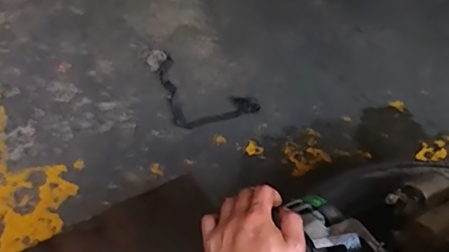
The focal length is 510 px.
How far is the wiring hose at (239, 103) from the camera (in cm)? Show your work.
Edges: (148, 54), (258, 111)
Physical size ≈ 26.0 cm
Size in pixels = √((258 − 148)² + (111 − 54)²) = 124 px
Distance from the camera = focal length × physical size / size in pixels = 510 × 26.0 / 124 = 106.9 cm
